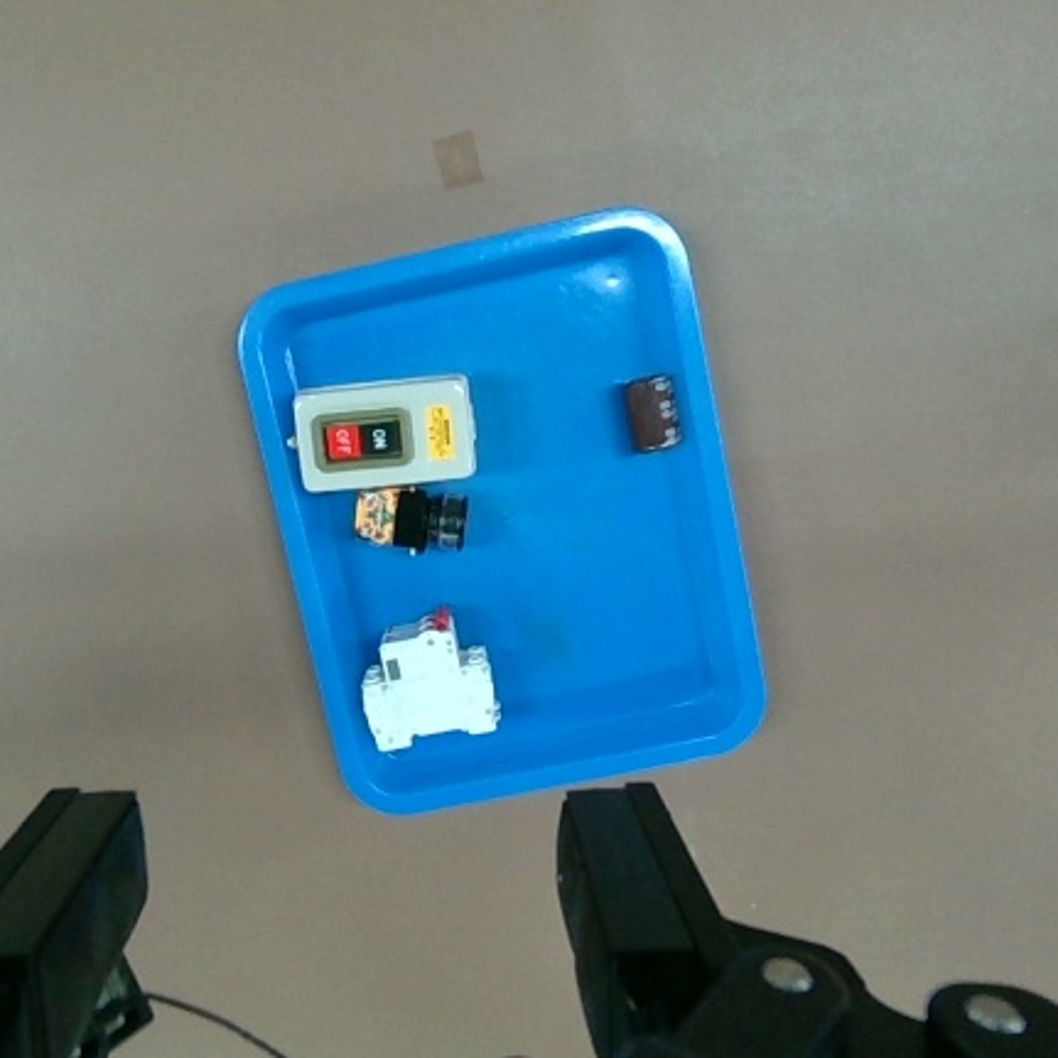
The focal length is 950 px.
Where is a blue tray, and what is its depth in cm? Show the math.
Position in the image: (597, 580)
Edges: (289, 559), (724, 469)
Apparent span = √((724 - 289)² + (559 - 469)²) = 444 px
Real span ≈ 26.3 cm
Depth = focal length · real span / apparent span = 950 · 26.3 / 444 = 56.3 cm
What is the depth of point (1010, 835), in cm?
61.2
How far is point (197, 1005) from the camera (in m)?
0.656
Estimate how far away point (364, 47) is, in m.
0.556
